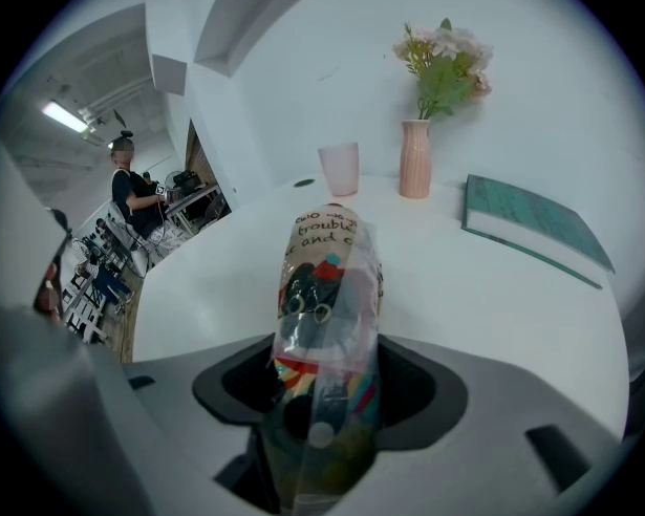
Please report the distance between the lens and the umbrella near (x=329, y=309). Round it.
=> 8 centimeters
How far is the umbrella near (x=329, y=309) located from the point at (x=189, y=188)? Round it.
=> 370 centimeters
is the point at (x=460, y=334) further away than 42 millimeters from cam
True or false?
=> true
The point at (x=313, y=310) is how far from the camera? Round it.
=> 8 centimeters
